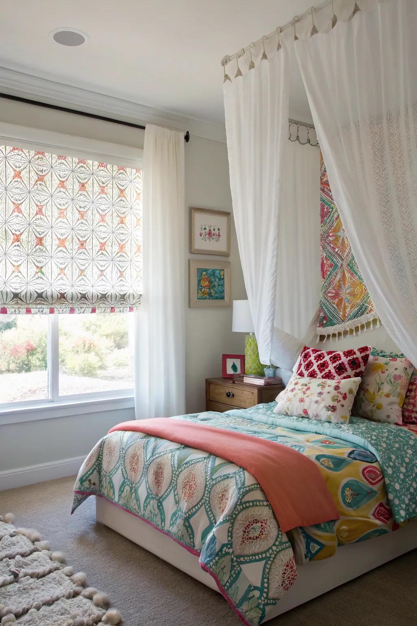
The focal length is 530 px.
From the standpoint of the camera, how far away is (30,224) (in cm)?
378

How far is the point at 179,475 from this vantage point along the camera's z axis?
246 centimetres

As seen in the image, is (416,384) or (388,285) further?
(416,384)

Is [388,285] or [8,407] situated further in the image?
[8,407]

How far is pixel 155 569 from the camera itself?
2543mm

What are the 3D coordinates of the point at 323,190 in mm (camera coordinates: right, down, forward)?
(868, -923, 4008)

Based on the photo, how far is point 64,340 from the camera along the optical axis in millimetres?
4039

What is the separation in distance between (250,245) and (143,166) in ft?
5.64

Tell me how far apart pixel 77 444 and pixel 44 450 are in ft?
0.86

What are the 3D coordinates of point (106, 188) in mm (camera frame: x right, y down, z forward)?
(-796, -971, 4176)

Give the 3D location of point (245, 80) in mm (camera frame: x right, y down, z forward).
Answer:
(203, -1270, 2910)

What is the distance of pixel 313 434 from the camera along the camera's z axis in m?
2.90

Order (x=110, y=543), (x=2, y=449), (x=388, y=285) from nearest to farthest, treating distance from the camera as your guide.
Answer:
(x=388, y=285), (x=110, y=543), (x=2, y=449)

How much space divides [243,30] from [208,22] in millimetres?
231

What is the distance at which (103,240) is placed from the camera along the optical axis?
4133 millimetres

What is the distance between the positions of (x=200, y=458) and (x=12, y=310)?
1.92m

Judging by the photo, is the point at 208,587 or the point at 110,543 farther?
the point at 110,543

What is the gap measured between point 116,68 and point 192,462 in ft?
8.80

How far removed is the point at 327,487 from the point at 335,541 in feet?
0.70

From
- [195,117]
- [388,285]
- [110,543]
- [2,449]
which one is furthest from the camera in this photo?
[195,117]

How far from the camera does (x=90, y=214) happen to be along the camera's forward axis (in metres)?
4.07

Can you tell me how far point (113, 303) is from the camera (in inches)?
162

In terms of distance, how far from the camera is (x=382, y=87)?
2158 millimetres
